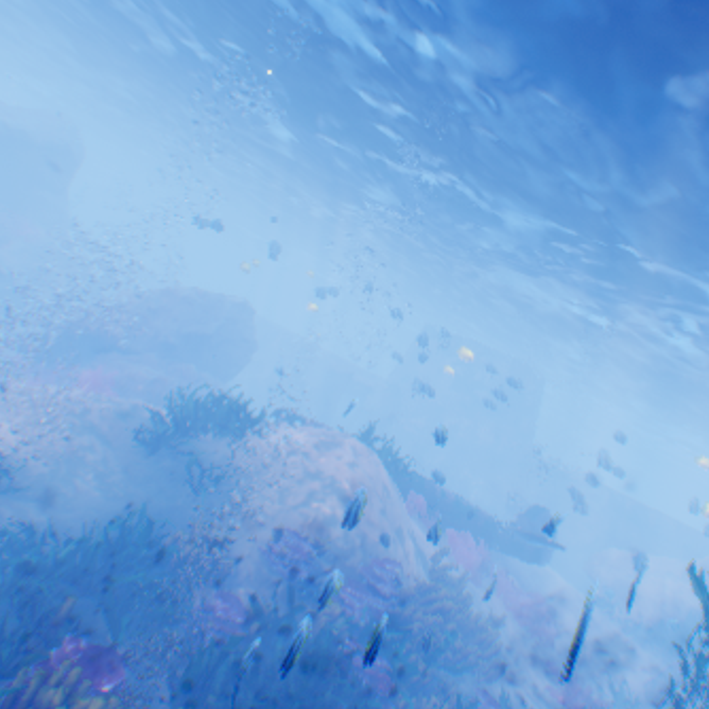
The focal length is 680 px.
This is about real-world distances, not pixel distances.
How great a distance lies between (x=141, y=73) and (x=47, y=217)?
12204 mm

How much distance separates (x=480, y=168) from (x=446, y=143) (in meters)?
1.44

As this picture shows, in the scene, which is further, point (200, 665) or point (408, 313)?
point (408, 313)

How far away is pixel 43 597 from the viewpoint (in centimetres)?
1165

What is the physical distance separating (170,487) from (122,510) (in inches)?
57.7

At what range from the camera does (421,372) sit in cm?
4557

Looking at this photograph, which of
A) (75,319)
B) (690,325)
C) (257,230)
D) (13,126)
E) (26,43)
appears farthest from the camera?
(257,230)

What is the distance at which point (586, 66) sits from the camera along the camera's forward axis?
12.4m

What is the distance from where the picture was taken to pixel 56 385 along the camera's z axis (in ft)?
58.0

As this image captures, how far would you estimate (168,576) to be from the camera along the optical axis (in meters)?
12.8

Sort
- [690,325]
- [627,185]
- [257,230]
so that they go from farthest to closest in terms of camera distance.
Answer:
[257,230] > [690,325] > [627,185]

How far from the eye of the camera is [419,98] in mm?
18059

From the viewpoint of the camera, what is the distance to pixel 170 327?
92.6ft

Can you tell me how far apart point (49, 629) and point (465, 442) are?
32.4 metres

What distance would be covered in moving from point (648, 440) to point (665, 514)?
2671 cm

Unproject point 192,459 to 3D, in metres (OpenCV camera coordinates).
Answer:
(-3.32, 2.04, 15.62)

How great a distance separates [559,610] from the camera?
25.4m

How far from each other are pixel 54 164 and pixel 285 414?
25.3 meters

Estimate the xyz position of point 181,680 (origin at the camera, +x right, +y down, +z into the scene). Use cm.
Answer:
(-228, 434, 1081)

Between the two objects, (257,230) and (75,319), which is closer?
(75,319)

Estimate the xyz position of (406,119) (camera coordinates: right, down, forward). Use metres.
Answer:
(1.61, -7.28, 20.01)

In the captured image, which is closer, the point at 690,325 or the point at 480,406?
the point at 690,325

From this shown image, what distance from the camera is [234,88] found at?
1025 inches
